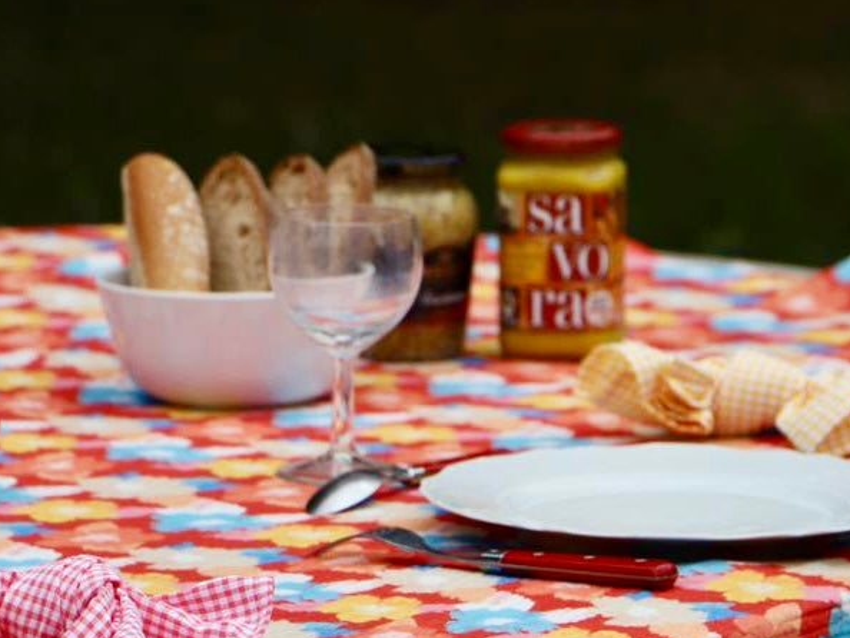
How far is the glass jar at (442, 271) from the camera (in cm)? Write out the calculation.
Endpoints: (426, 156), (418, 362)
True size ~ 10.8 cm
Size in the image = sqrt((426 - 418)**2 + (362 - 156)**2) = 206 px
Focal length ~ 5860 px
Distance from the camera = focal length * true size / size in the image = 5860 * 10.8 / 206 = 307.2 cm
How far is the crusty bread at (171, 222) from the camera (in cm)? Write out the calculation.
Endpoints: (155, 153), (171, 292)
True size ~ 7.1 cm
Size in the image = sqrt((171 - 155)**2 + (292 - 153)**2) = 140 px
Distance from the camera = focal length * true size / size in the image = 5860 * 7.1 / 140 = 297.2 cm
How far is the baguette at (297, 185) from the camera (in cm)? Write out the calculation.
Endpoints: (267, 182), (326, 182)
True size ~ 3.0 cm
Size in the image = 326 - 267 = 59 px
Distance from the camera = focal length * true size / size in the image = 5860 * 3.0 / 59 = 298.0 cm
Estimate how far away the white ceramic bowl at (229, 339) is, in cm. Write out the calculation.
Endpoints: (110, 331), (333, 366)
True size ~ 11.3 cm
Size in the image = sqrt((333 - 110)**2 + (366 - 331)**2) = 226 px
Distance from the camera = focal length * true size / size in the image = 5860 * 11.3 / 226 = 293.0 cm
